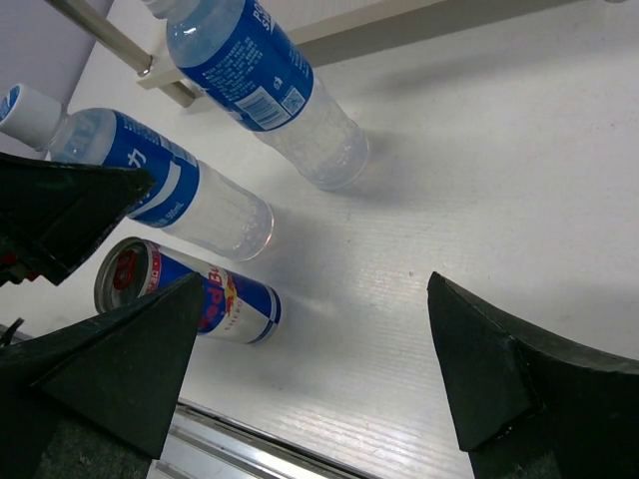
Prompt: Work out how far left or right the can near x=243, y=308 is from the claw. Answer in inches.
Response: 2.3 inches left

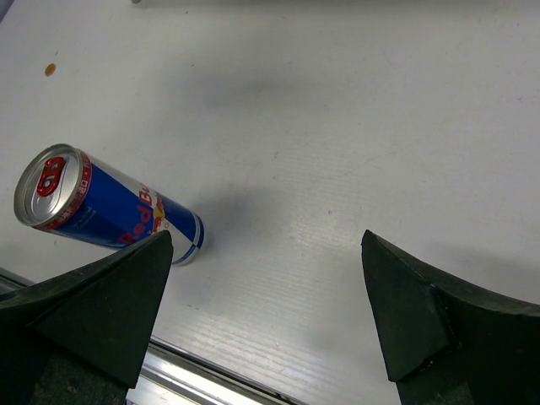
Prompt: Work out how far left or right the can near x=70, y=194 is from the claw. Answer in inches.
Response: 4.3 inches left

